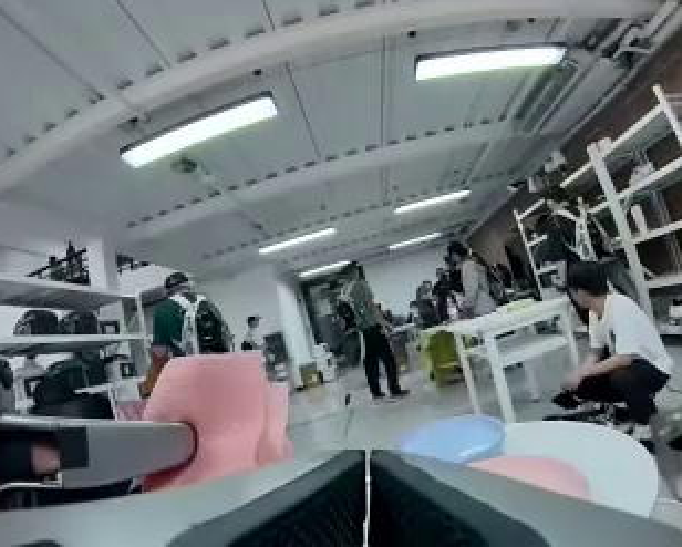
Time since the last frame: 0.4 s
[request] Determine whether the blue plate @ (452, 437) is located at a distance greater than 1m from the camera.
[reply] No.
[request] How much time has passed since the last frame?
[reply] 0.4 seconds
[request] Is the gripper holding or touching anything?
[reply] Nothing clearly in its grip
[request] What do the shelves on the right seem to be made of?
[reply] They seem to be made of white-painted metal.
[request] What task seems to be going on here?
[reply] The gripper seems to be handling or sorting dishes on a table.
